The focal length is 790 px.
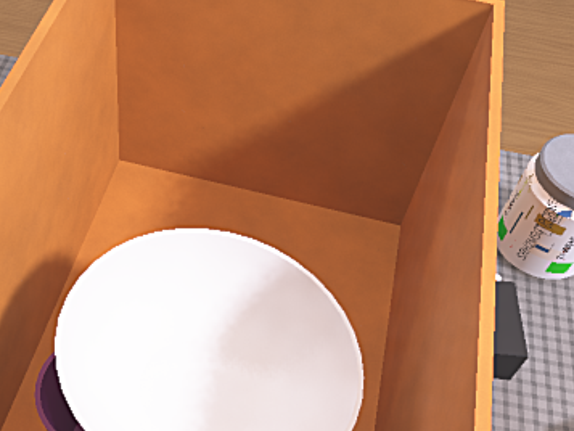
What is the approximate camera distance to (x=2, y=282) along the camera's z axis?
0.450 metres

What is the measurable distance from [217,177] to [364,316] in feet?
0.567

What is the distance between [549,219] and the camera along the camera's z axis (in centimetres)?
61.8

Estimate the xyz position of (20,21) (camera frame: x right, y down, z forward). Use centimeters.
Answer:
(-71.3, -51.7, 211.5)

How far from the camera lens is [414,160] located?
62.2cm

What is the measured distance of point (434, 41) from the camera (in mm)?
542

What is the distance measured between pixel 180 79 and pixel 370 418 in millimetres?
287

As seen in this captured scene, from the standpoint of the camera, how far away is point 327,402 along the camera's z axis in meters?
0.448

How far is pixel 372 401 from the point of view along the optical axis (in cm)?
56.6

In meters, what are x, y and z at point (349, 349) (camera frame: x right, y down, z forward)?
(0.036, 0.077, 0.454)

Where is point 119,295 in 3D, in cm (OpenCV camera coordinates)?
(-9.9, 4.7, 46.0)

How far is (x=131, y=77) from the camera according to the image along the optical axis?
610 millimetres

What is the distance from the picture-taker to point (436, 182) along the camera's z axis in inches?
21.96

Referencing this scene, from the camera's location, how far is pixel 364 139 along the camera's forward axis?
61.5 centimetres

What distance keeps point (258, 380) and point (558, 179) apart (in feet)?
0.926
